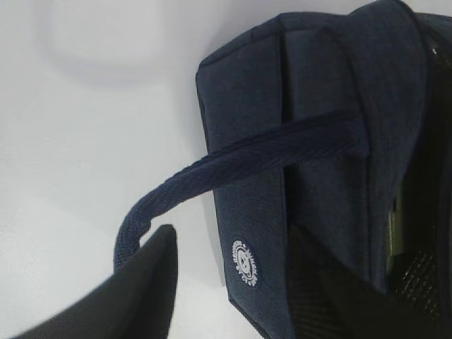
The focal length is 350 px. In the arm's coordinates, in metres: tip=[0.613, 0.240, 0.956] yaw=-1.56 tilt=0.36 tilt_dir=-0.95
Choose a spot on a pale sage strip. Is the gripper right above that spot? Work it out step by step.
Pale sage strip: pixel (395, 226)
Where the gripper would land: (165, 163)
Gap right in the image ≈ 0.147 m
Gap up in the image ≈ -0.032 m
Image right, in the arm's axes = (cos(yaw), sin(yaw)) = (cos(-1.56), sin(-1.56)) = (0.011, -1.000)
Image up, in the arm's axes = (-sin(yaw), cos(yaw)) = (1.000, 0.011)
Move = gap right × image right + gap up × image up = 0.147 × (0.011, -1.000) + (-0.032) × (1.000, 0.011) = (-0.030, -0.147) m
Goal = tip + move = (0.613, 0.240) + (-0.030, -0.147) = (0.583, 0.093) m
Distance to move = √((-0.030)² + (-0.147)²) = 0.150 m
Lined up (within 0.02 m)? 0.150 ≥ 0.02, so no
